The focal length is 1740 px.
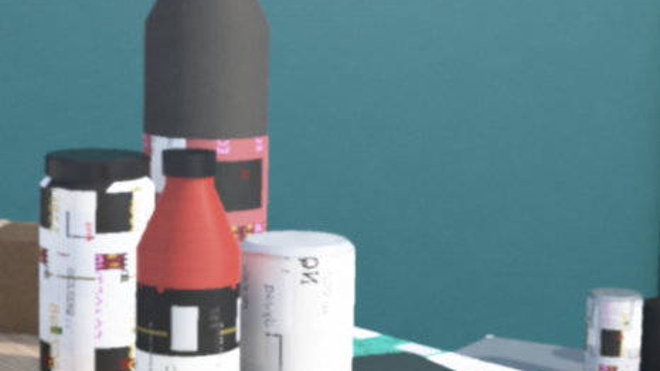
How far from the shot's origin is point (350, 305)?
993mm

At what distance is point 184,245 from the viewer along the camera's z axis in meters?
0.933

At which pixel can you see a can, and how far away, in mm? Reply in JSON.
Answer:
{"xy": [295, 344], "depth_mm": 972}

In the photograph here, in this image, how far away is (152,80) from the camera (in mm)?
1206

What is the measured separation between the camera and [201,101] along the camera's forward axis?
1.190 metres

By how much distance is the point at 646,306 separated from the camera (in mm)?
2192

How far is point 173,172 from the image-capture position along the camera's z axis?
0.941 meters

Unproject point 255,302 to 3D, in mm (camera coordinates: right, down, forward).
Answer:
(-42, 65, 977)

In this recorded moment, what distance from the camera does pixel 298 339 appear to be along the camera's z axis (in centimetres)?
97.2

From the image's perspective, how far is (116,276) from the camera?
44.17 inches
